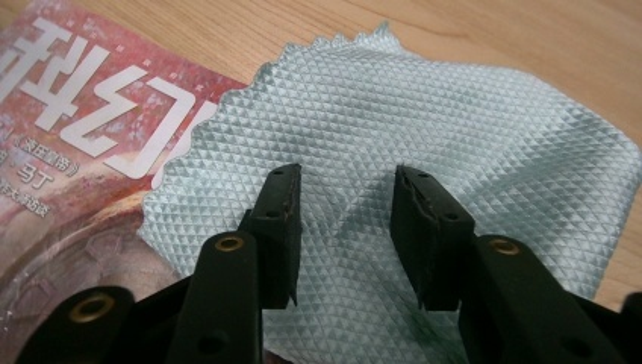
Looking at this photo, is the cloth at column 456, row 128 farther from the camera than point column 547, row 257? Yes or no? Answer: yes
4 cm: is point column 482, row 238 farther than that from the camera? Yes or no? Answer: yes
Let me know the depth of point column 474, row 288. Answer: 7 cm
